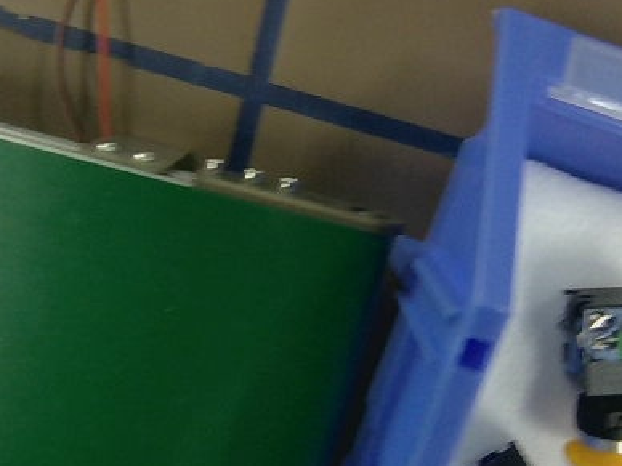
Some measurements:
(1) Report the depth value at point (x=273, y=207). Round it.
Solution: 11 inches
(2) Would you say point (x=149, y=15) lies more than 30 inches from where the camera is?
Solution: No
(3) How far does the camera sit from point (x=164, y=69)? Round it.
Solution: 13 inches
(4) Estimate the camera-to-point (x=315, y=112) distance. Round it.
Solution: 14 inches
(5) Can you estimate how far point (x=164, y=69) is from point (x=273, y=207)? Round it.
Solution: 4 inches
